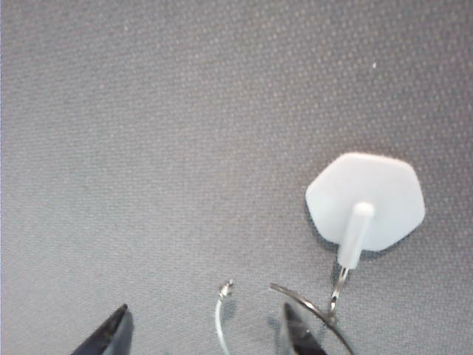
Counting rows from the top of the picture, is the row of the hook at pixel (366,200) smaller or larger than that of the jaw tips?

smaller

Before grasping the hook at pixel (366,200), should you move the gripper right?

yep

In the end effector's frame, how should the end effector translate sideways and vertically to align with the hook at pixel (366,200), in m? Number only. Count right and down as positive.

0.043, -0.028

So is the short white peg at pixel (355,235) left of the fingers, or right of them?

right

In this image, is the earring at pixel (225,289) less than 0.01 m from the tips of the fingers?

nope

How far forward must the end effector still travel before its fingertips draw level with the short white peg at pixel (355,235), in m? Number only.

0.011

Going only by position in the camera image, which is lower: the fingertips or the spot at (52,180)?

the fingertips

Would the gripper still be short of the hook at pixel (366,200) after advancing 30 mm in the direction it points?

nope

